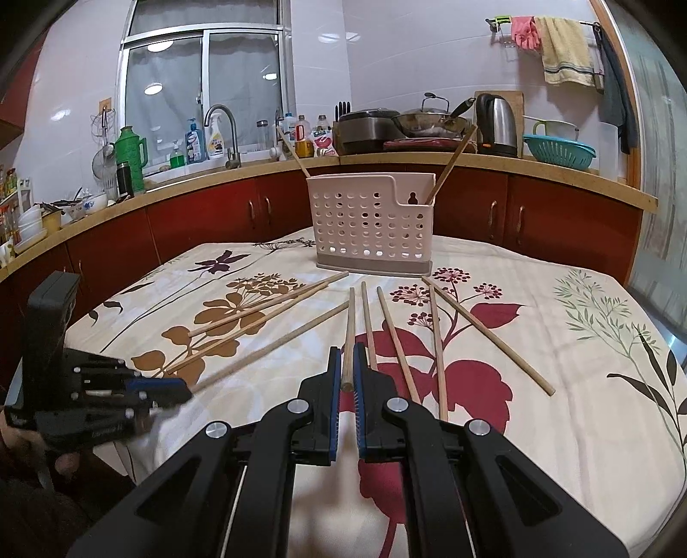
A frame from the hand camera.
depth separation the spot at pixel x=314, y=320 to the spot at pixel x=228, y=153 (cm): 81.3
depth separation the spot at pixel x=284, y=349 to the spot at pixel x=225, y=159 (cm): 95.8
depth separation the chopstick at pixel x=274, y=345 to the spot at pixel x=249, y=136 (cm): 111.6
depth separation the spot at pixel x=158, y=450 to the spot at pixel x=165, y=162 (cm): 92.9
direct distance the spot at pixel x=165, y=162–the chopstick at pixel x=274, y=345 (cm): 143.1
the spot at pixel x=225, y=159 to the spot at pixel x=228, y=153 dist (cm): 12.5
